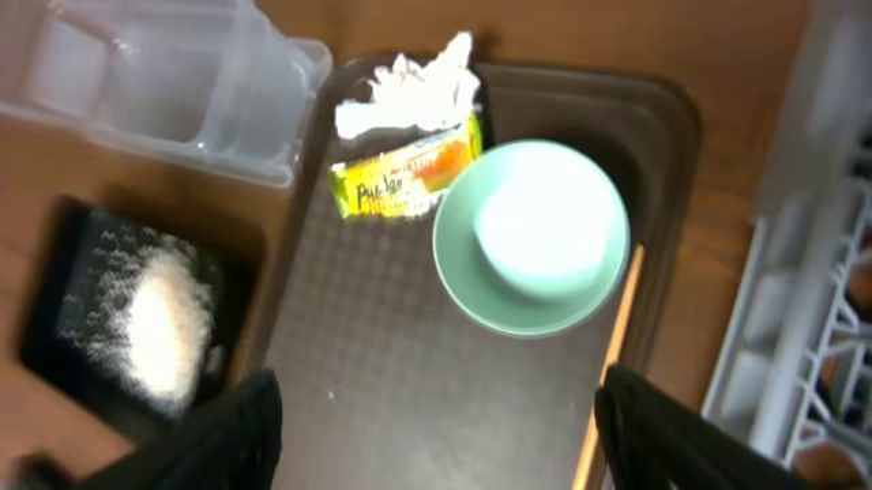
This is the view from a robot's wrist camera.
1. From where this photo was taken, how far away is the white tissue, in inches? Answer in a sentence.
The white tissue is at a depth of 14 in.
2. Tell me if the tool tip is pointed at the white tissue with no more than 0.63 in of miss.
no
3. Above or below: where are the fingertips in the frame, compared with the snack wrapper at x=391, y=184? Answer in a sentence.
The fingertips appear below the snack wrapper at x=391, y=184 in the frame.
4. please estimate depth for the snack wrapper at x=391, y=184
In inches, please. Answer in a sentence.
In camera coordinates, the snack wrapper at x=391, y=184 has a depth of 14 in.
